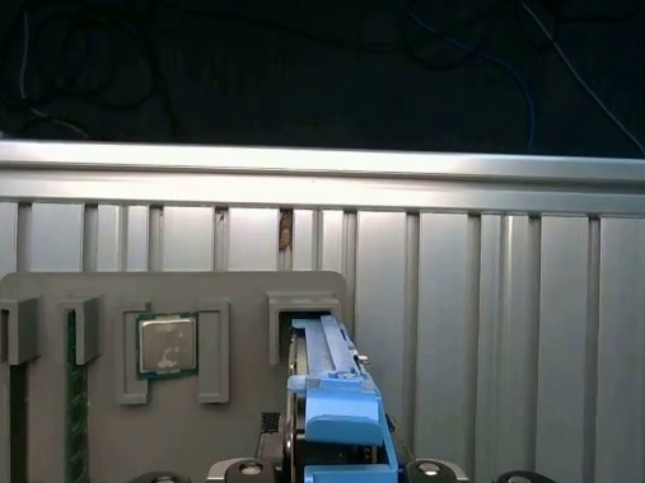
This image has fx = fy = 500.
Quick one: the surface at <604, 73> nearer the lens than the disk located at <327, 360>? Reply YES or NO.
NO
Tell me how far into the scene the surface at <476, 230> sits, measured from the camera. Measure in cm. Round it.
33cm
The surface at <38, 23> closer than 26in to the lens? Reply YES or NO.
NO
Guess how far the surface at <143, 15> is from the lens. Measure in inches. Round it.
43in
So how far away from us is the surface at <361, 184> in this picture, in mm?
320mm
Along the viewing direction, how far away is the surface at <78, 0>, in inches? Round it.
43in
